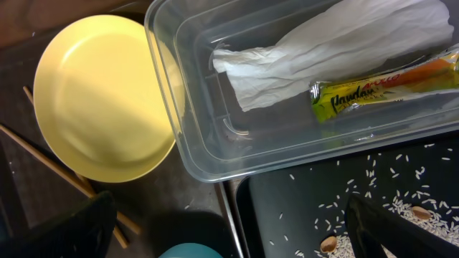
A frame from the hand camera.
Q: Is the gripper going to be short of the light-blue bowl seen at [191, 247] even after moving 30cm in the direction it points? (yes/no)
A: no
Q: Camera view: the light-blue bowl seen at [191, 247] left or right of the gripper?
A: left
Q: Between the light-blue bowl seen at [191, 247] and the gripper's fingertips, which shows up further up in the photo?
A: the gripper's fingertips
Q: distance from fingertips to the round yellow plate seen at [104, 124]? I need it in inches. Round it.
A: 10in
